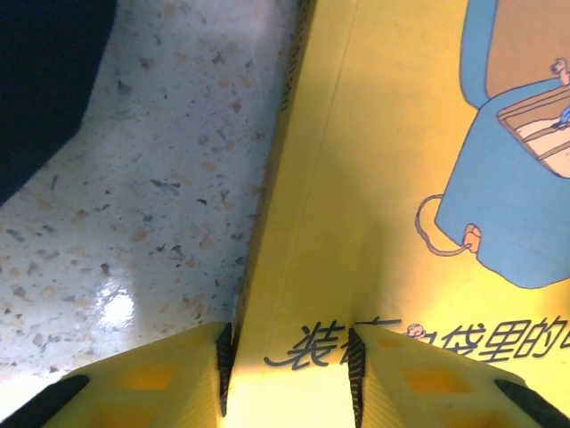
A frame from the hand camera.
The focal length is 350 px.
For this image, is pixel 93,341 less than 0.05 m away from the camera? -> No.
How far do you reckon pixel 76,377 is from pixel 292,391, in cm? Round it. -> roughly 5 cm
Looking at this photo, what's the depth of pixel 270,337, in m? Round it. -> Somewhere near 0.09 m.
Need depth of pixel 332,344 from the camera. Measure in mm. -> Somewhere near 90 mm.
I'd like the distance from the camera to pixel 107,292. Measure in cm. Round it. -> Looks like 9 cm.
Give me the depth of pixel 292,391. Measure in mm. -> Roughly 93 mm.
